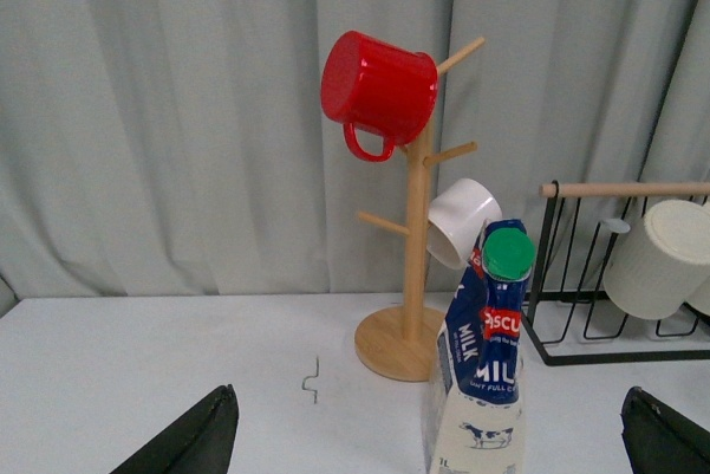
The gripper is lined up with the cup @ (379, 88) once it moves 8 mm to the left and 27 mm up.
The estimated depth of the cup @ (379, 88) from the camera is 338 mm.
